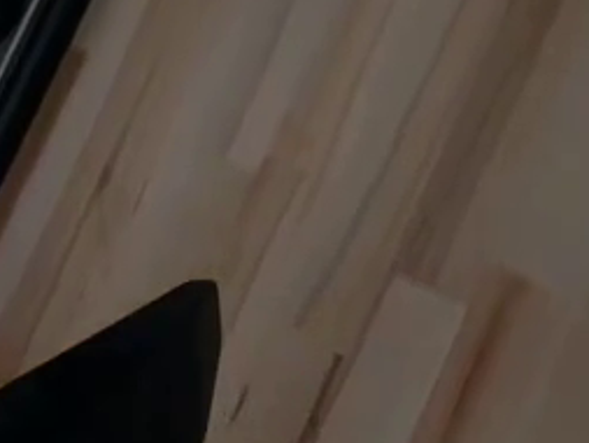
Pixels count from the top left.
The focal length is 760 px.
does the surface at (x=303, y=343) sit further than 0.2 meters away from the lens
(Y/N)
Y
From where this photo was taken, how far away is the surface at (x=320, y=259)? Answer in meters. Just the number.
0.417
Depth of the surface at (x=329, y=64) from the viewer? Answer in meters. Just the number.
0.430
